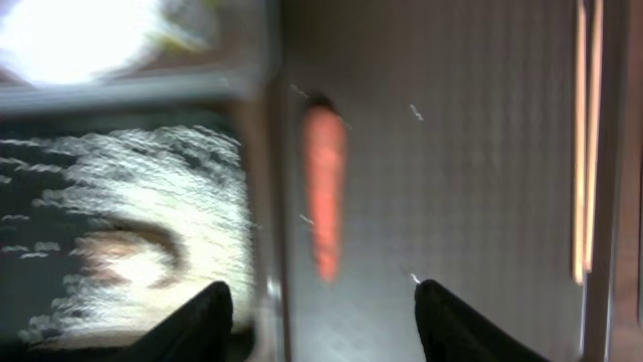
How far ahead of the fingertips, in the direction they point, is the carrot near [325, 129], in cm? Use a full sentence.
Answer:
Along the gripper's pointing direction, the carrot near [325, 129] lies ahead of the fingertips by 16.2 cm.
